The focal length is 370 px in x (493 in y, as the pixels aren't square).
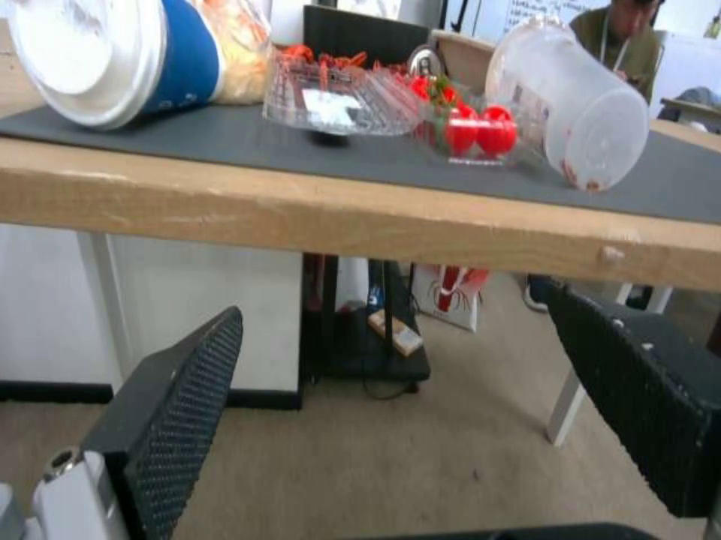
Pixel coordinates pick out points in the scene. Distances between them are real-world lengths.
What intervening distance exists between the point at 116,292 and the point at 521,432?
3.724 ft

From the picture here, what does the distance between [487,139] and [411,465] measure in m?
0.852

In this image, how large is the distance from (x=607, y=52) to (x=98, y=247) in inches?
81.68

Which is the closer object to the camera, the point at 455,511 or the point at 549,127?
the point at 549,127

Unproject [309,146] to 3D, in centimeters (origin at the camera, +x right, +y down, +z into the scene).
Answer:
(-3.5, -6.5, 24.4)

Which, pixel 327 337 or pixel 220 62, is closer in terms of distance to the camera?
pixel 220 62

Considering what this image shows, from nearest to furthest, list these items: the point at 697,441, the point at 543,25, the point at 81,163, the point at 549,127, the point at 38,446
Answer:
the point at 697,441 < the point at 81,163 < the point at 549,127 < the point at 543,25 < the point at 38,446

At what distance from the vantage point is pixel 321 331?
112.5 centimetres

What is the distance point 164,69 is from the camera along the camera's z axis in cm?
21.8

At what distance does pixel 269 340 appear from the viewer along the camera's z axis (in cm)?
97.1

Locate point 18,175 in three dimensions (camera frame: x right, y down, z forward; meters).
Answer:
(-0.155, -0.034, 0.161)

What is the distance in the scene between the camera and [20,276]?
2.737 feet

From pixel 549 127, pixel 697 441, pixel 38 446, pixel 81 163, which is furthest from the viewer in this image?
pixel 38 446

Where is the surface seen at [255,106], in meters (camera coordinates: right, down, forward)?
(-0.094, -0.112, 0.319)

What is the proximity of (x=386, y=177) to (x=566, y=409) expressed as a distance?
1.074m

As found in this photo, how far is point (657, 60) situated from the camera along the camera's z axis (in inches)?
67.25

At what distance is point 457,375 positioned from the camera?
1.268 m

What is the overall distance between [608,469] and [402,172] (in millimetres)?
1176

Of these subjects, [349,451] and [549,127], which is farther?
[349,451]

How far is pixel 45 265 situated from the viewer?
83.3 centimetres

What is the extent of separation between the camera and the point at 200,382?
0.304 ft

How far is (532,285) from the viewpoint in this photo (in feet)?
5.590

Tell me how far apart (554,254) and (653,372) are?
0.132m
